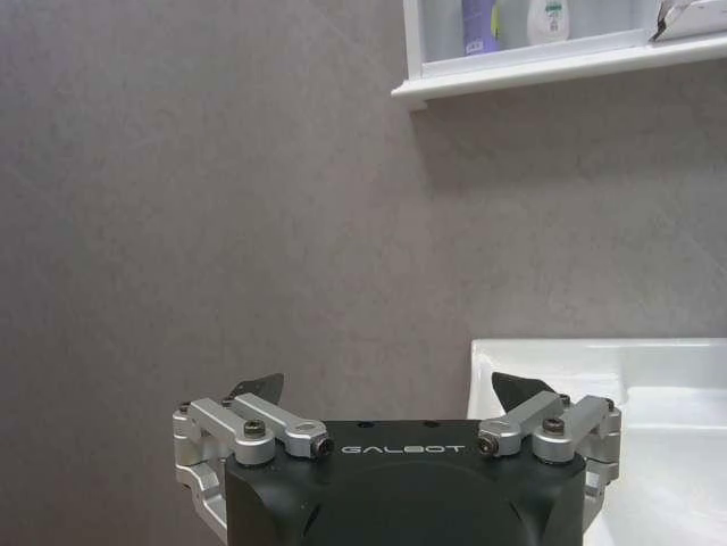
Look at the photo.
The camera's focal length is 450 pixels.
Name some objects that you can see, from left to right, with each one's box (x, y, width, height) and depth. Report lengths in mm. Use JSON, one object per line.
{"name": "white wall shelf", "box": [392, 0, 335, 109], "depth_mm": 498}
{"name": "purple bottle", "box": [462, 0, 38, 56], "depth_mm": 555}
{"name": "white sink", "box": [468, 339, 259, 207], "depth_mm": 545}
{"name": "white bottle", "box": [527, 0, 43, 44], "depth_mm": 524}

